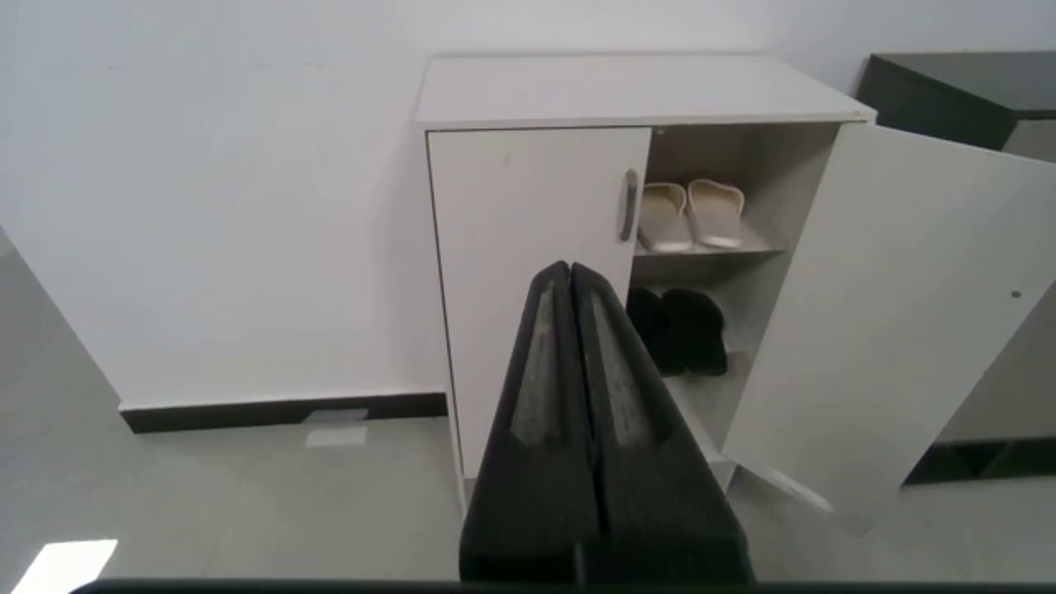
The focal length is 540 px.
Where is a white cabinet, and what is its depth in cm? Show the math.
Location: (645, 91)
Opposite edges: (438, 245), (1021, 318)
Size in the image = √((1021 - 438)² + (318 - 245)²) = 588 px
Actual size ≈ 69.5 cm
Depth = focal length × actual size / size in the image = 540 × 69.5 / 588 = 63.8 cm
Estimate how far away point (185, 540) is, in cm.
98.3
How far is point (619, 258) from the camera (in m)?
0.714
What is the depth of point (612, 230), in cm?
69.1
